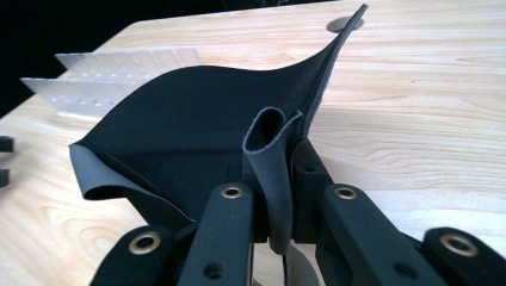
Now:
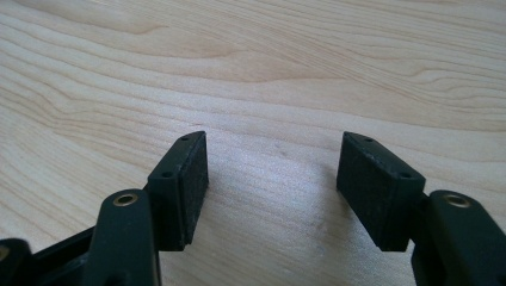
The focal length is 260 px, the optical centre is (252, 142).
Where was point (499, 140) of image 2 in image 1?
[423, 194]
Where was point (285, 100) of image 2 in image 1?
hidden
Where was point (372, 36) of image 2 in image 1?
[342, 131]
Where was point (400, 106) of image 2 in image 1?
[356, 178]
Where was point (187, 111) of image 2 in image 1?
hidden
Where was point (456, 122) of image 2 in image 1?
[394, 185]
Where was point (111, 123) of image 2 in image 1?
hidden
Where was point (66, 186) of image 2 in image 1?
hidden
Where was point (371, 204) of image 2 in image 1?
on the gripper
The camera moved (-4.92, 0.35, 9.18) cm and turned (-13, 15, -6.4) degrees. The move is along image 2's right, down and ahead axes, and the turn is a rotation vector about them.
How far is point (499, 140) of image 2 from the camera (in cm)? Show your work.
Same point in image 1: (423, 194)
Lens distortion: small
Corrected for the turn = (423, 194) rotated by (13, -15, 6.4) degrees = (333, 144)
Disparity in x = 333 - 499 = -166 px
Pixels from centre = 333 - 252 = 81 px
Depth = (focal length * move right - pixels from centre * move ahead) / disparity = (260 * (-4.92) - 81 * 9.18) / (-166) = (-1279.2 - 743.58) / (-166) = -2022.78 / (-166) = 12.2 cm
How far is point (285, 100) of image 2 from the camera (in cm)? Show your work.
Same point in image 1: hidden, so can't triangulate
Depth by eye ≈ 13.2 cm
